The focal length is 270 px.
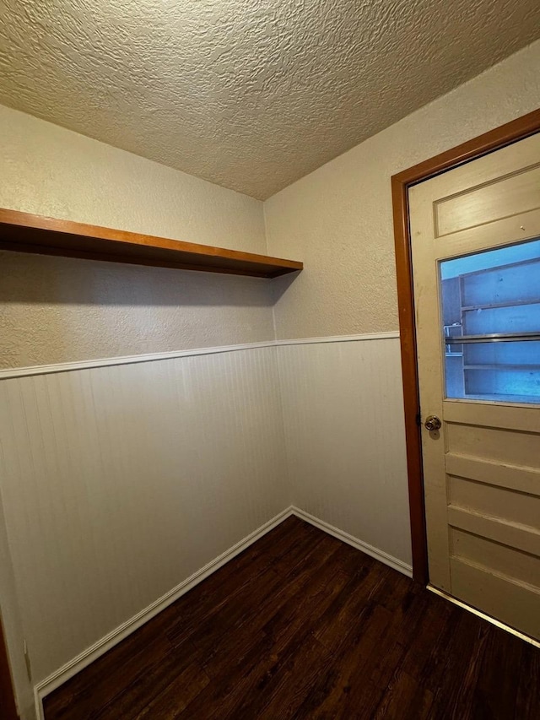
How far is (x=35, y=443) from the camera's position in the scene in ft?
3.75

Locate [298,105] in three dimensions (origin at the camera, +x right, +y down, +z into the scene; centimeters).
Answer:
(13, -113, 121)

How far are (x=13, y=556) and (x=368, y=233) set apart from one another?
2199mm

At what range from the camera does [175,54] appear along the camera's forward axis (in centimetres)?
95

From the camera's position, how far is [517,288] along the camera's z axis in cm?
115

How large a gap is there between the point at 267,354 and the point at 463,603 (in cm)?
173

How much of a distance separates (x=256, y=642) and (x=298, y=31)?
2.47 meters

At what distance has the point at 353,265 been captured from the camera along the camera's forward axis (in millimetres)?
1587

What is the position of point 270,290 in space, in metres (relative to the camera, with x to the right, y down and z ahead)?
(0.00, -0.52, 2.06)

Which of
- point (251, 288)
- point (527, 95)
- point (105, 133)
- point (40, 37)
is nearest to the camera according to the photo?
point (40, 37)

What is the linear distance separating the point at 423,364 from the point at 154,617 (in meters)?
1.94

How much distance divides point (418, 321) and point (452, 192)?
23.0 inches

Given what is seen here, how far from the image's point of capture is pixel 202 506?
1.65 meters

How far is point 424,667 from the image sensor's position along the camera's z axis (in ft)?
3.72

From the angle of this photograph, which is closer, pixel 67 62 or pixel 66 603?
pixel 67 62

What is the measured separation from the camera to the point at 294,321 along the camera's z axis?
194cm

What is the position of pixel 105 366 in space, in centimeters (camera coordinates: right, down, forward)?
(-79, 3, 131)

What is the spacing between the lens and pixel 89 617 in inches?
49.7

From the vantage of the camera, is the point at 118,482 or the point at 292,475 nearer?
the point at 118,482

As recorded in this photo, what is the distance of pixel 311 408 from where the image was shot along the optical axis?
75.6 inches

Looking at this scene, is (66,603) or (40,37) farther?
(66,603)

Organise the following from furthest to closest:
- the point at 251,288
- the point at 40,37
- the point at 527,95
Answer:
the point at 251,288 > the point at 527,95 > the point at 40,37

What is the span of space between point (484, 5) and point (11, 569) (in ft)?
8.52
